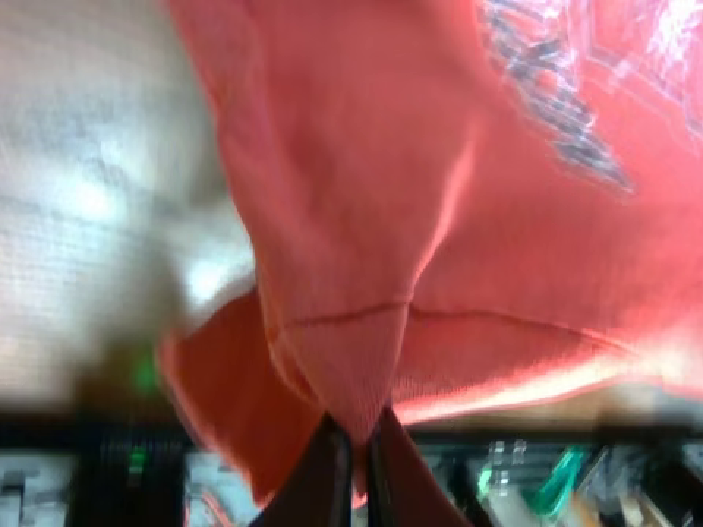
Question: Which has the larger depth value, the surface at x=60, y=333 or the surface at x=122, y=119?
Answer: surface at x=60, y=333

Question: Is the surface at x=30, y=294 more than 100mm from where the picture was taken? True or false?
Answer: true

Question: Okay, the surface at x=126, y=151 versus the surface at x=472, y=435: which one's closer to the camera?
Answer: surface at x=126, y=151

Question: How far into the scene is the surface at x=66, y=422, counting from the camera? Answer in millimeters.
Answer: 278

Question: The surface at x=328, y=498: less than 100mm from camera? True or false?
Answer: true

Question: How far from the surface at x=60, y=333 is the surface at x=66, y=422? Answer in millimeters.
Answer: 63

